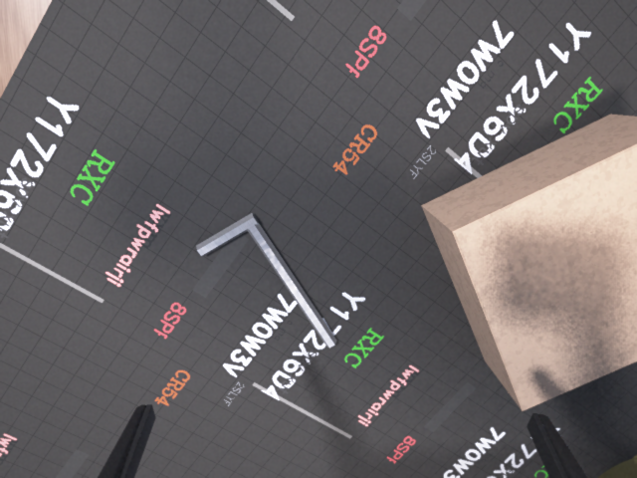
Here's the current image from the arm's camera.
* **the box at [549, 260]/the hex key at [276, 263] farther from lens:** The hex key
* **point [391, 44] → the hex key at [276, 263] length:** 4 inches
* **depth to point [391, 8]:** 7 inches
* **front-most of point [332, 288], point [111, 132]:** Point [111, 132]
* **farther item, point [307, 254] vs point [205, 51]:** Point [307, 254]
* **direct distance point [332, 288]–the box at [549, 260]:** 4 inches
